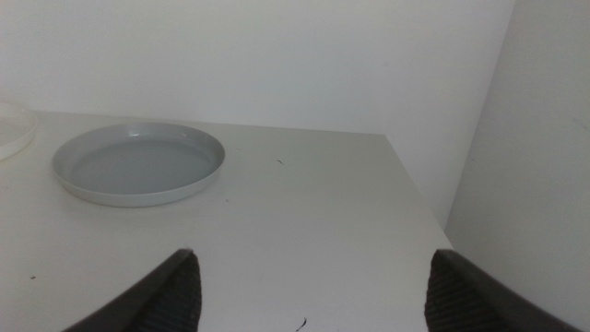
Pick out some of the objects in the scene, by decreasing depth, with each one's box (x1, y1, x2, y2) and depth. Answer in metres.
1. white round plate: [0, 103, 37, 160]; 0.561 m
2. gray round tray: [53, 123, 225, 208]; 0.499 m

